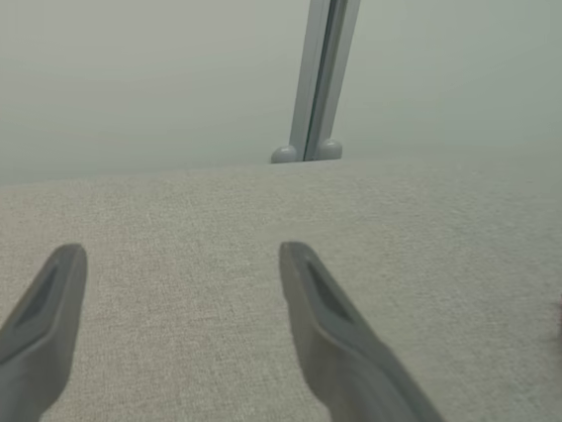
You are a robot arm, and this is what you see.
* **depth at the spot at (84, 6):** 543 millimeters.
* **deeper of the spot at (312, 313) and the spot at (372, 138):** The spot at (372, 138).
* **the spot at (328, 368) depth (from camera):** 81 millimeters.
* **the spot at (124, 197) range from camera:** 352 millimeters.
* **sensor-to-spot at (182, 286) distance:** 266 millimeters.
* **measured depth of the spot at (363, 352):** 79 millimeters.
